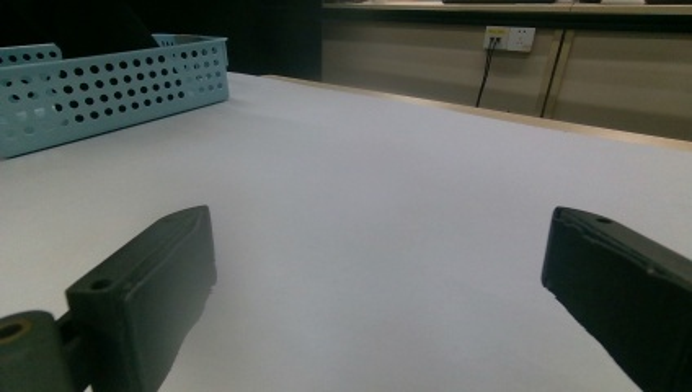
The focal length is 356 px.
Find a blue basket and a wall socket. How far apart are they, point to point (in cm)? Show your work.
Blue basket: at (98, 80), depth ≈ 38.0 cm
Wall socket: at (504, 37), depth ≈ 131.4 cm
Gap in the image plane ≈ 97.7 cm
Depth gap = 131.4 − 38.0 = 93.4 cm
Straight-line distance = √(gap in the image plane² + depth gap²) = √(97.7² + 93.4²) = 135.2 cm
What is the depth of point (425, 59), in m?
1.525
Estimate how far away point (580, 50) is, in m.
1.226
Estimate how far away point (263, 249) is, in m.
0.224
